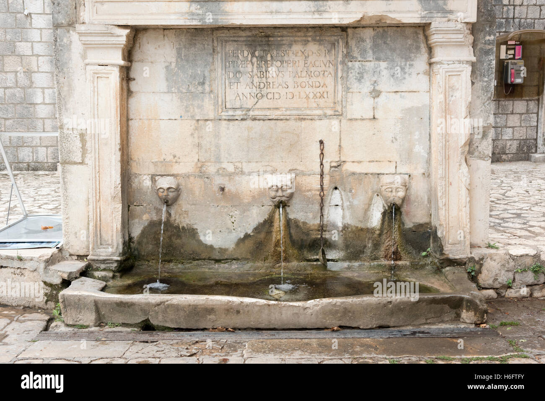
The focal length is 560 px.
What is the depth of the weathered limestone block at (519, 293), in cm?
548.0
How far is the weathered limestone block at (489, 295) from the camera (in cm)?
544.5
